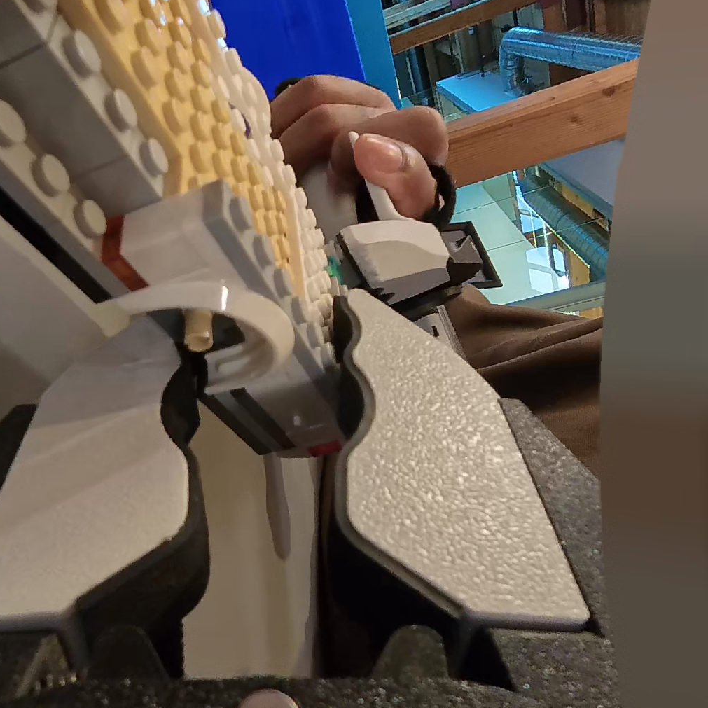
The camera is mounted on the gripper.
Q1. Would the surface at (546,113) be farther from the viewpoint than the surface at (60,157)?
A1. yes

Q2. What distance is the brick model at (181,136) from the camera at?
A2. 8.0 centimetres

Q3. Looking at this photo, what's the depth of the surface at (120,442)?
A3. 8.1 centimetres

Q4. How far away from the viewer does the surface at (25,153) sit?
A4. 6.1 centimetres

